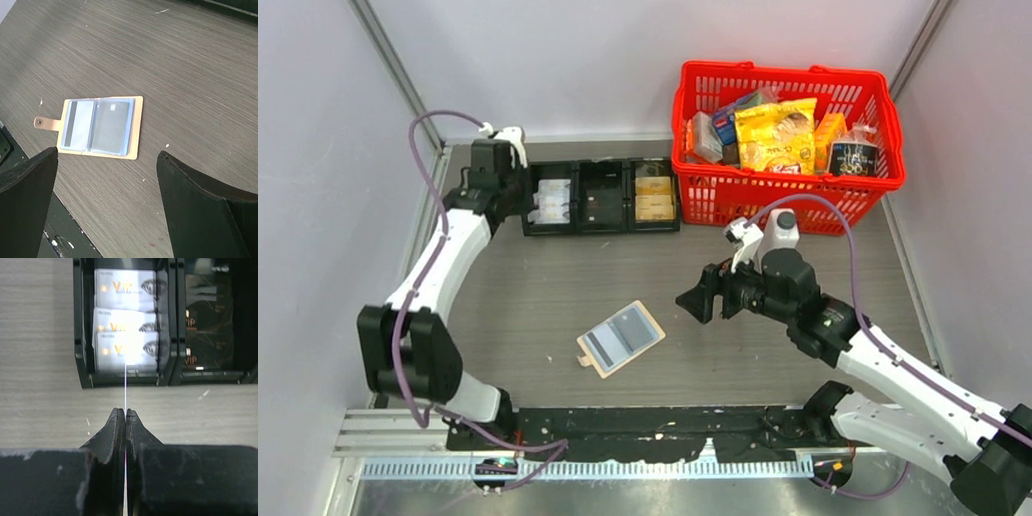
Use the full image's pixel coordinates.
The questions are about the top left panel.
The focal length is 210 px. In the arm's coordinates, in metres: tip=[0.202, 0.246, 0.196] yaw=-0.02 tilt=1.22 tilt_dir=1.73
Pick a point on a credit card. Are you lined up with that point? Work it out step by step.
Credit card: at (78, 124)
Spot straight below the gripper: (161, 175)
Gap right in the picture ≈ -0.141 m
Gap up in the picture ≈ 0.093 m
Picture right, in the arm's axes = (cos(yaw), sin(yaw)) = (cos(-0.02), sin(-0.02)) = (1.000, -0.020)
Picture up, in the arm's axes = (-sin(yaw), cos(yaw)) = (0.020, 1.000)
Move = gap right × picture right + gap up × picture up = -0.141 × (1.000, -0.020) + 0.093 × (0.020, 1.000) = (-0.139, 0.096) m
New position = tip + move = (0.202, 0.246) + (-0.139, 0.096) = (0.063, 0.342) m
Length of the move = √((-0.139)² + 0.096²) = 0.169 m
Lined up (within 0.02 m)? 0.169 ≥ 0.02, so no
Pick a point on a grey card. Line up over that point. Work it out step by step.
Grey card: at (110, 128)
Spot straight below the gripper: (161, 175)
Gap right in the picture ≈ -0.077 m
Gap up in the picture ≈ 0.078 m
Picture right, in the arm's axes = (cos(yaw), sin(yaw)) = (cos(-0.02), sin(-0.02)) = (1.000, -0.020)
Picture up, in the arm's axes = (-sin(yaw), cos(yaw)) = (0.020, 1.000)
Move = gap right × picture right + gap up × picture up = -0.077 × (1.000, -0.020) + 0.078 × (0.020, 1.000) = (-0.075, 0.080) m
New position = tip + move = (0.202, 0.246) + (-0.075, 0.080) = (0.127, 0.326) m
Length of the move = √((-0.075)² + 0.080²) = 0.110 m
Lined up before moving (within 0.02 m)? 0.110 ≥ 0.02, so no
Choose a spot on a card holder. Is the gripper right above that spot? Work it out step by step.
Card holder: at (135, 129)
Spot straight below the gripper: (161, 175)
Gap right in the picture ≈ -0.036 m
Gap up in the picture ≈ 0.072 m
Picture right, in the arm's axes = (cos(yaw), sin(yaw)) = (cos(-0.02), sin(-0.02)) = (1.000, -0.020)
Picture up, in the arm's axes = (-sin(yaw), cos(yaw)) = (0.020, 1.000)
Move = gap right × picture right + gap up × picture up = -0.036 × (1.000, -0.020) + 0.072 × (0.020, 1.000) = (-0.035, 0.073) m
New position = tip + move = (0.202, 0.246) + (-0.035, 0.073) = (0.167, 0.319) m
Length of the move = √((-0.035)² + 0.073²) = 0.081 m
Lined up (within 0.02 m)? 0.081 ≥ 0.02, so no
